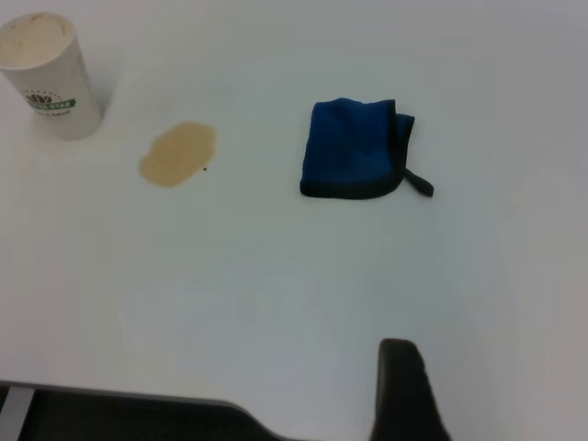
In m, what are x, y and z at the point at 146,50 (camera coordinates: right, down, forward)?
(-0.182, -0.224, 0.720)

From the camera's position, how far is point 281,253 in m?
0.54

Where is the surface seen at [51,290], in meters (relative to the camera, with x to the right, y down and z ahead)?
(-0.226, 0.063, 0.537)

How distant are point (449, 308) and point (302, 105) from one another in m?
0.29

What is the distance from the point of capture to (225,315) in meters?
0.51

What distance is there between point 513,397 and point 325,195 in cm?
25.2

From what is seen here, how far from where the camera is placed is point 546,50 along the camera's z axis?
672 millimetres

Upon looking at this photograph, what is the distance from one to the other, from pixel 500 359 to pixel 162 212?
35.0 cm

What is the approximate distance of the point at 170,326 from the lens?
509 millimetres

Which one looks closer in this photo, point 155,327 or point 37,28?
point 155,327

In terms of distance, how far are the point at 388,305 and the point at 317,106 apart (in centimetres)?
25.3

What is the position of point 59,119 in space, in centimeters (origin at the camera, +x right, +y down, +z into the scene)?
(-25.0, -11.5, 61.3)

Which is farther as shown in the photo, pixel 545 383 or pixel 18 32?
pixel 18 32

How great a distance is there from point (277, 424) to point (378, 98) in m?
0.38

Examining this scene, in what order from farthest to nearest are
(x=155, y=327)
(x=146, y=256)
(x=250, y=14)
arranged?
1. (x=250, y=14)
2. (x=146, y=256)
3. (x=155, y=327)

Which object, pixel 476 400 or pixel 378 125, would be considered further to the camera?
pixel 378 125

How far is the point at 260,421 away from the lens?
45.9 cm

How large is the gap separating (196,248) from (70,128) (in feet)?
0.70

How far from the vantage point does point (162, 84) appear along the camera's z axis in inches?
26.87

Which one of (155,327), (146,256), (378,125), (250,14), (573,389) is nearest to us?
(573,389)

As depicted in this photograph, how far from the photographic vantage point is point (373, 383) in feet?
1.54

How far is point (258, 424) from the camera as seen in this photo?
459 mm

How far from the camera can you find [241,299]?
0.52 metres
